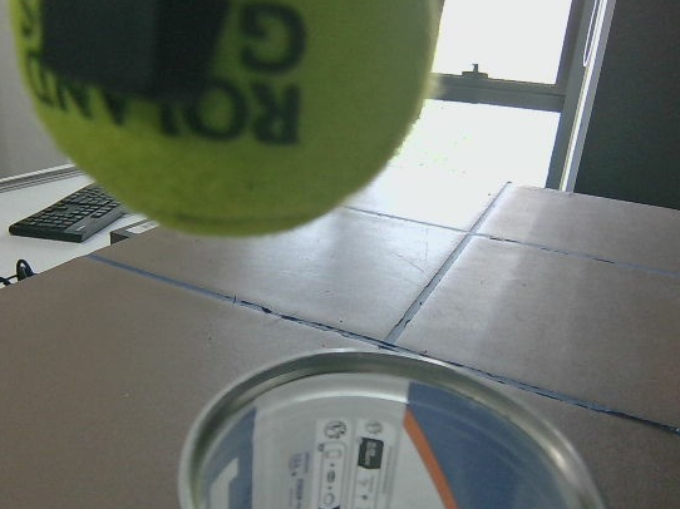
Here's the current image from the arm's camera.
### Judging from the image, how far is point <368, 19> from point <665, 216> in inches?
46.3

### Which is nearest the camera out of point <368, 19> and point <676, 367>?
point <368, 19>

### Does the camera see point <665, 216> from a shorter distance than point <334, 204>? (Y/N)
N

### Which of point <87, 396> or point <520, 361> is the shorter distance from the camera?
point <87, 396>

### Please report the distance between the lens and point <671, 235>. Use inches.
39.3

